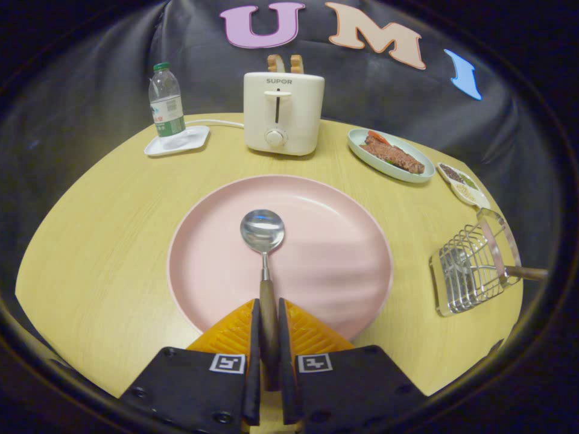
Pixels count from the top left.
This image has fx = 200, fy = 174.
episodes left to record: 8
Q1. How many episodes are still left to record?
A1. There are 8 episodes left to record.

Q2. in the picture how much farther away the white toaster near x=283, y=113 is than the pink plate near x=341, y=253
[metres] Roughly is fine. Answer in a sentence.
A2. The depth of the white toaster near x=283, y=113 exceeds that of the pink plate near x=341, y=253 by 0.06 m.

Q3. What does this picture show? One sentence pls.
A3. A wrist-camera view of a tabletop set with food and kitchen items, with the gripper's fingers at the bottom of the frame.

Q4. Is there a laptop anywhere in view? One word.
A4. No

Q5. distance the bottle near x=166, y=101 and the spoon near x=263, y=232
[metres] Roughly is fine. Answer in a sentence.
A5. The actual distance between the bottle near x=166, y=101 and the spoon near x=263, y=232 is close to 0.35 m.

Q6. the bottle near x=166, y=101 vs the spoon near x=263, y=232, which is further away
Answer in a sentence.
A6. Comparing the spoon near x=263, y=232 and the bottle near x=166, y=101, the more distant object is the bottle.

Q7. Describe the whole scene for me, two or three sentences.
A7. A gripper with orange fingers is over a light wooden table, with a spoon between the fingers and a pink plate beneath it. Behind the plate are a white toaster with bread in it, a plastic bottle on a small white tray and a dish of what looks like cooked meat. A wire basket stands on the right, and colored letters hang on the dark backdrop.

